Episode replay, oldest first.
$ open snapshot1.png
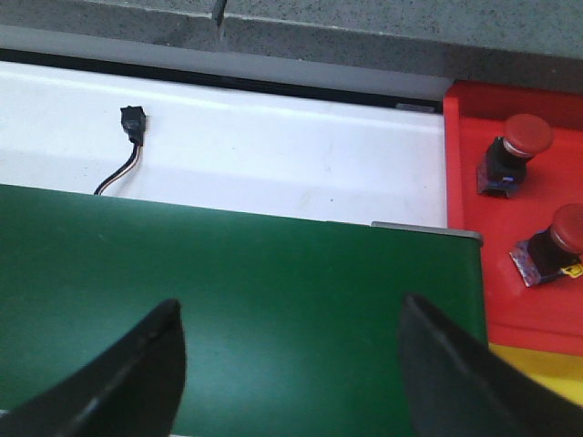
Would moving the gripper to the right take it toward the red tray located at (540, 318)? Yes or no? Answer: yes
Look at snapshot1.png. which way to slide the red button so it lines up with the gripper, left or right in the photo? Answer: left
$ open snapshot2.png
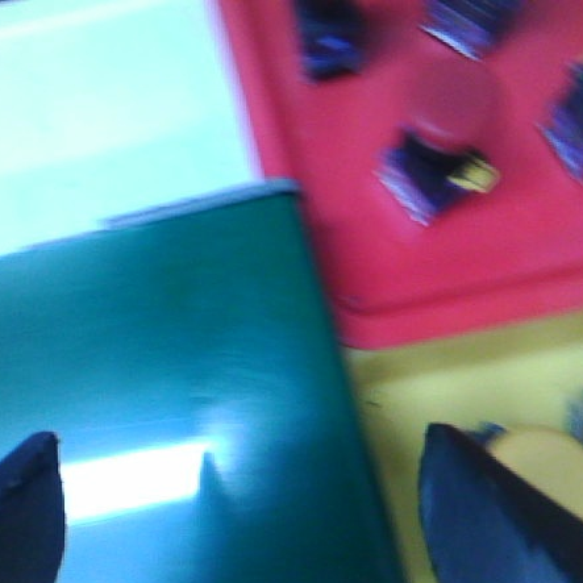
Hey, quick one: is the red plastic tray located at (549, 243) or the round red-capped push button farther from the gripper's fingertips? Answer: the red plastic tray
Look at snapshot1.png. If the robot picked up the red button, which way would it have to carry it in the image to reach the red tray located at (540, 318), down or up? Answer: down
